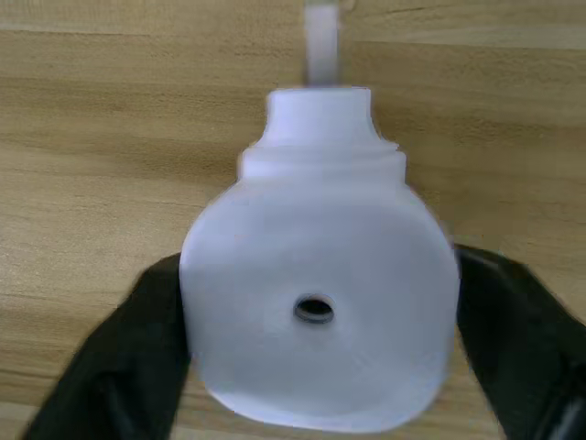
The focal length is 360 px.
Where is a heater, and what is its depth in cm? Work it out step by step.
Position in the image: (316, 307)
Edges: (184, 243), (458, 270)
Apparent size = √((458 − 184)² + (270 − 243)²) = 275 px
Physical size ≈ 5.7 cm
Distance = focal length × physical size / apparent size = 360 × 5.7 / 275 = 7.5 cm
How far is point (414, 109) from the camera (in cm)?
10.0
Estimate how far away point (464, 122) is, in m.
0.100
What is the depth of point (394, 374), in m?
0.076
